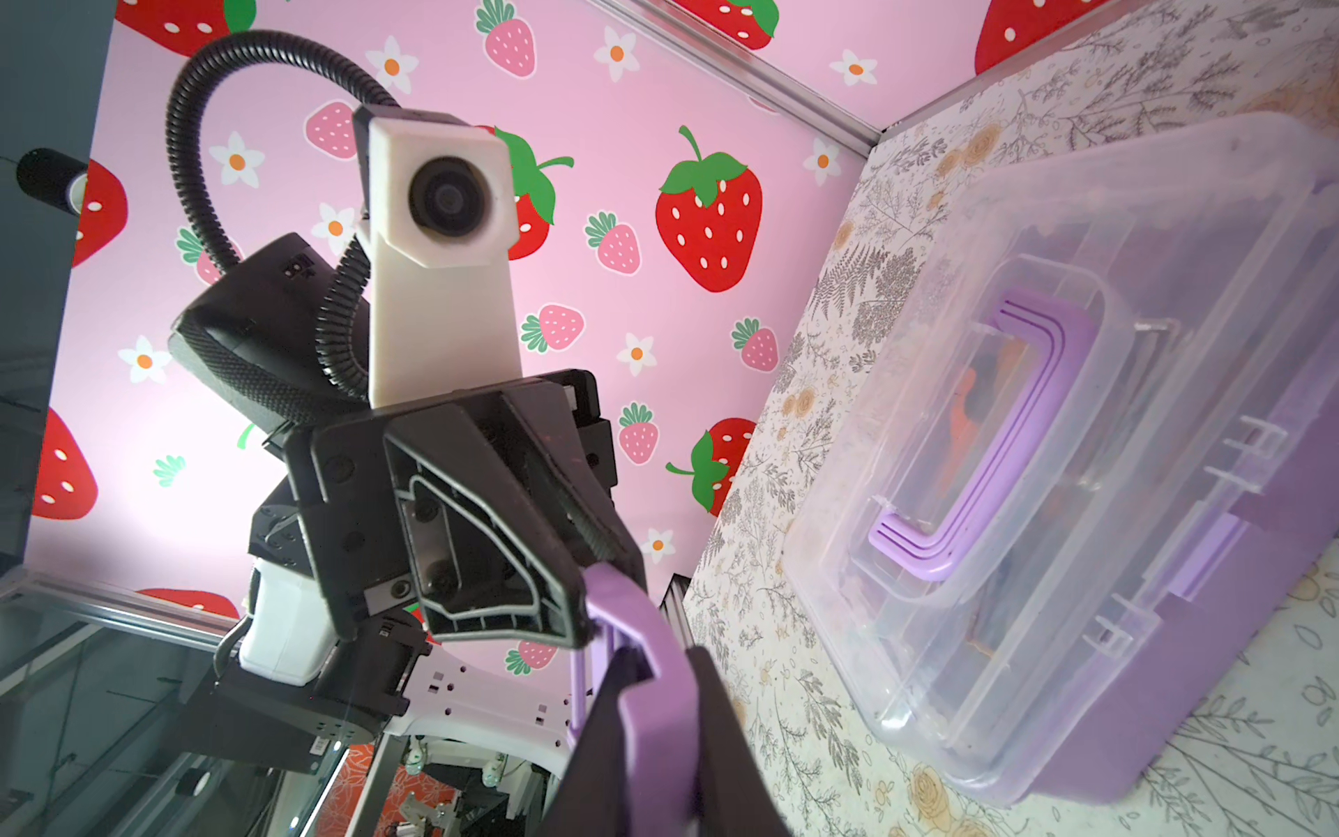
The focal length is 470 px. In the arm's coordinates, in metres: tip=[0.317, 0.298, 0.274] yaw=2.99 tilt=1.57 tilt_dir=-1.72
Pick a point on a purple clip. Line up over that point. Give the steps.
Purple clip: pixel (642, 637)
Where the gripper would land: (656, 676)
Offset right in the image ~ 0.015 m (as if seen from straight overhead; perspective puts the point's pixel left of the landing spot)
Offset up in the image ~ -0.006 m (as if seen from straight overhead; perspective puts the point's pixel above the landing spot)
Image right, in the arm's axes = (cos(yaw), sin(yaw)) = (cos(2.99), sin(2.99)) = (-0.989, 0.151)
Image up, in the arm's axes = (-sin(yaw), cos(yaw)) = (-0.151, -0.989)
Move = offset right * image right + offset up * image up = 0.015 * (-0.989, 0.151) + (-0.006) * (-0.151, -0.989) = (-0.014, 0.008) m
Goal = tip + move = (0.317, 0.298) + (-0.014, 0.008) = (0.303, 0.306) m
Distance to move = sqrt((-0.014)**2 + 0.008**2) = 0.016 m
Lined up before moving (within 0.02 m)? 0.016 < 0.02, so yes
